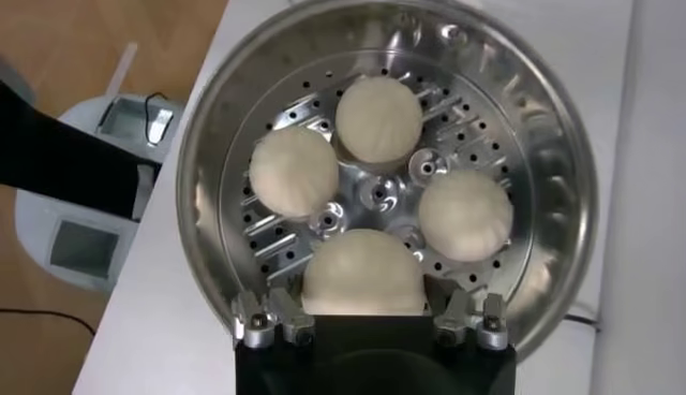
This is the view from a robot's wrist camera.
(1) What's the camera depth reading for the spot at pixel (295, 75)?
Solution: Around 336 mm
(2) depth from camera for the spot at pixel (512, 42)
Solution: Around 265 mm
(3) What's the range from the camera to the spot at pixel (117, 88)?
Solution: Around 1305 mm
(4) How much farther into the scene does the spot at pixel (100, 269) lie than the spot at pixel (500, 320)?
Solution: Around 787 mm
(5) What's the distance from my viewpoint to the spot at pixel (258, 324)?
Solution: Around 149 mm
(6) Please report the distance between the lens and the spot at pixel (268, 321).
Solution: Around 151 mm
